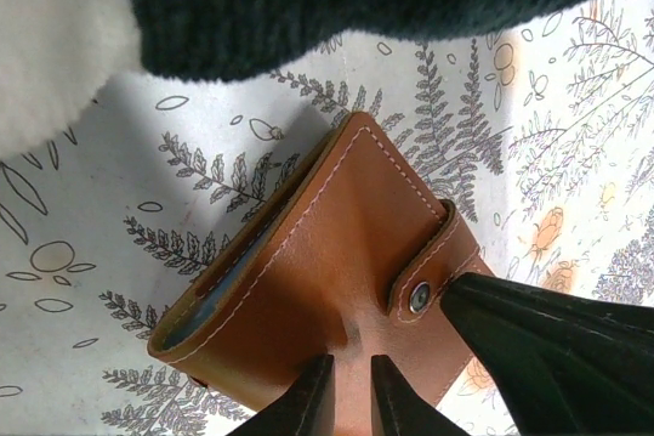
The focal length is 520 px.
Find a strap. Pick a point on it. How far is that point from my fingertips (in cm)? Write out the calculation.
Where the fingertips would meet: at (352, 359), depth ≈ 14.9 cm
Strap: at (443, 258), depth ≈ 15.5 cm
Forward = object depth - fingertip depth = 15.5 - 14.9 = 0.6 cm
Right of the fingertips ≈ 2.7 cm
Down from the fingertips ≈ -2.9 cm
Straight-line distance = √(forward² + right² + down²) = √(0.6² + 2.7² + (-2.9)²) = 4.0 cm
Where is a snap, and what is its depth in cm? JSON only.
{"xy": [419, 296], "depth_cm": 15.4}
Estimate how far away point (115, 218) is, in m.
0.112
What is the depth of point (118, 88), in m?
0.102
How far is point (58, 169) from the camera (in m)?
0.101
